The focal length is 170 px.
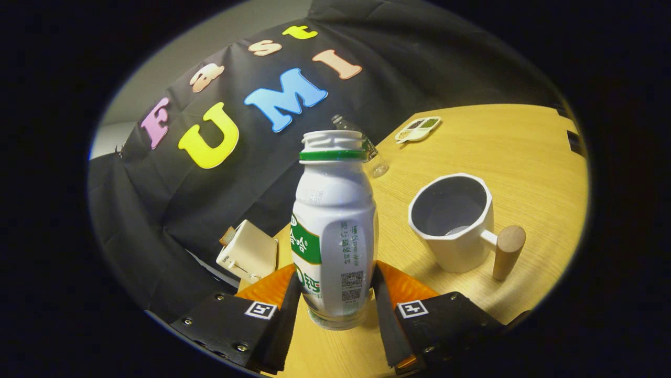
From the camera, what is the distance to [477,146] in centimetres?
25.9

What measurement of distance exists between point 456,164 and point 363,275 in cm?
30.8

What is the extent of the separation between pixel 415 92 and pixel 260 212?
1.196 metres

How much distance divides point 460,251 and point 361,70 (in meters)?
1.058

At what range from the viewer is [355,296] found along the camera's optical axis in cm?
9.9

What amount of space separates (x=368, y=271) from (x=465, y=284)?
12.0 centimetres

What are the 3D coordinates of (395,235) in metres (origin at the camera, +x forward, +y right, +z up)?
(0.260, 0.087, -0.073)

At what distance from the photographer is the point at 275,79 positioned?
1.988ft

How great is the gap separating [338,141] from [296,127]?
712 millimetres

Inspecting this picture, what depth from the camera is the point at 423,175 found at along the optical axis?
1.089 ft

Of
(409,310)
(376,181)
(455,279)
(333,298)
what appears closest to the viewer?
(409,310)

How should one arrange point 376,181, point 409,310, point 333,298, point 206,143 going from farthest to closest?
point 206,143 → point 376,181 → point 333,298 → point 409,310

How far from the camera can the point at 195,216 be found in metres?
0.596

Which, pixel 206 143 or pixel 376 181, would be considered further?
pixel 206 143

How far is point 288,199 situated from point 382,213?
51.1 centimetres

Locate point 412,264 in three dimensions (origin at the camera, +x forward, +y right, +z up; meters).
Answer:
(0.189, 0.091, -0.100)

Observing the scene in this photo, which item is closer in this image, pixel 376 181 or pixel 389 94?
pixel 376 181

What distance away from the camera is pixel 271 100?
628 millimetres

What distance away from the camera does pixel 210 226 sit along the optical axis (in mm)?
632

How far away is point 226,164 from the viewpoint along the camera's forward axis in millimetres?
619

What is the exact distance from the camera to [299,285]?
10.7 cm

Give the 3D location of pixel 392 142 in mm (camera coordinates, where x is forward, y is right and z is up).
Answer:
(634, 204, 244)

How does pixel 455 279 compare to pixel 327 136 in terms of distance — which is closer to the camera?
pixel 327 136
